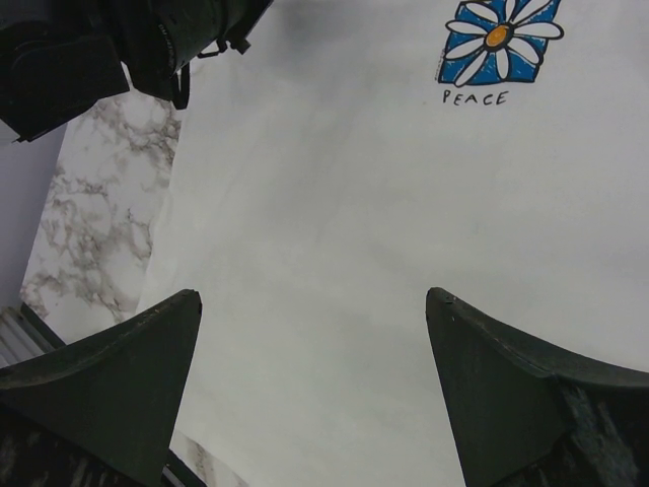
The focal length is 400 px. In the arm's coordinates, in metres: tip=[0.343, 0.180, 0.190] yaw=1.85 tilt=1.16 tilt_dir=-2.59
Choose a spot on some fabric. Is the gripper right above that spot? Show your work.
Fabric: at (392, 149)
Where the gripper would land: (442, 312)
Gap right in the picture ≈ -0.030 m
Gap up in the picture ≈ 0.135 m
Picture right, in the arm's axes = (cos(yaw), sin(yaw)) = (cos(1.85), sin(1.85)) = (-0.276, 0.961)
Picture up, in the arm's axes = (-sin(yaw), cos(yaw)) = (-0.961, -0.276)
Move = gap right × picture right + gap up × picture up = -0.030 × (-0.276, 0.961) + 0.135 × (-0.961, -0.276) = (-0.121, -0.066) m
Target = tip + move = (0.343, 0.180) + (-0.121, -0.066) = (0.222, 0.114) m
Distance to move = √((-0.121)² + (-0.066)²) = 0.138 m
Lined up (within 0.02 m)? 0.138 ≥ 0.02, so no
